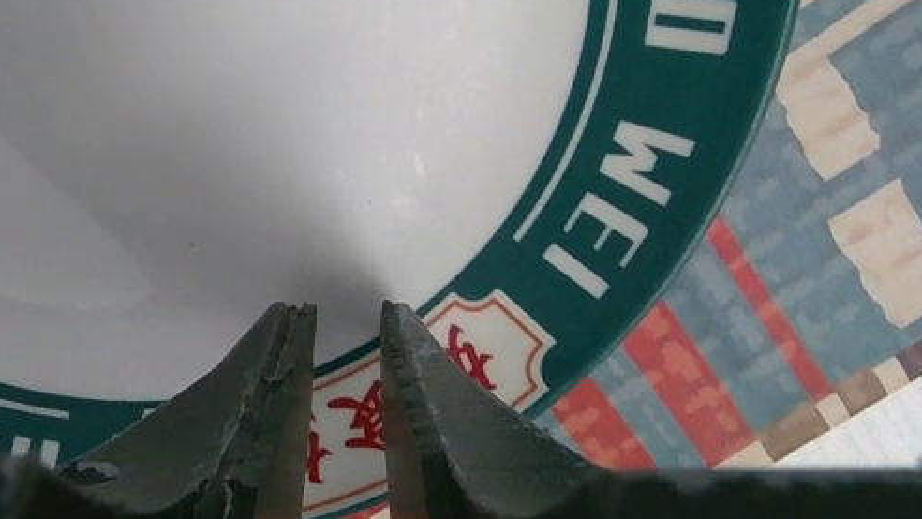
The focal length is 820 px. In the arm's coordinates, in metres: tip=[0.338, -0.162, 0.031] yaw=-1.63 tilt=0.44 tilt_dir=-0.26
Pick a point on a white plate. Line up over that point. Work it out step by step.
White plate: pixel (109, 44)
Going straight down, the gripper lands at: (343, 318)
Offset right in the picture ~ -0.036 m
Offset up in the picture ~ 0.051 m
Picture right, in the arm's axes = (cos(yaw), sin(yaw)) = (cos(-1.63), sin(-1.63)) = (-0.059, -0.998)
Picture up, in the arm's axes = (-sin(yaw), cos(yaw)) = (0.998, -0.059)
Move = offset right * picture right + offset up * picture up = -0.036 * (-0.059, -0.998) + 0.051 * (0.998, -0.059) = (0.053, 0.033) m
New position = tip + move = (0.338, -0.162) + (0.053, 0.033) = (0.391, -0.129) m
Length of the move = sqrt(0.053**2 + 0.033**2) = 0.062 m
Already lined up (within 0.02 m)? 0.062 >= 0.02, so no
